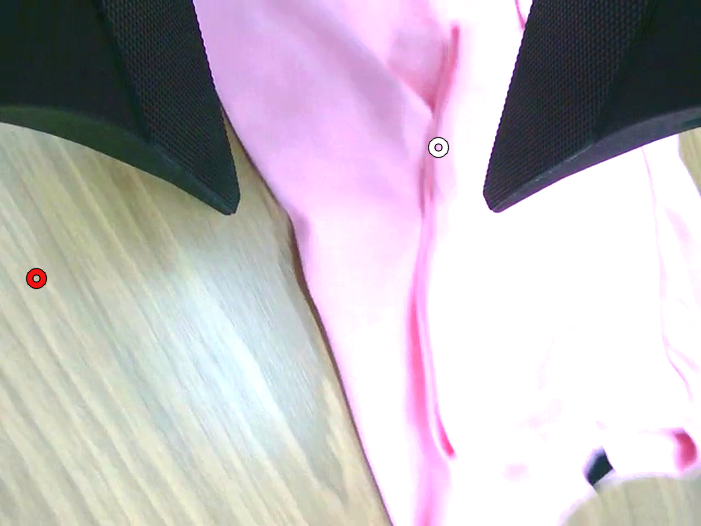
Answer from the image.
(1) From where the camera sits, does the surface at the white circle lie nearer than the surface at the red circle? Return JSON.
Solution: {"result": false}
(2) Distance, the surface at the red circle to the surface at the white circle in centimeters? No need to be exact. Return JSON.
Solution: {"result_cm": 16}
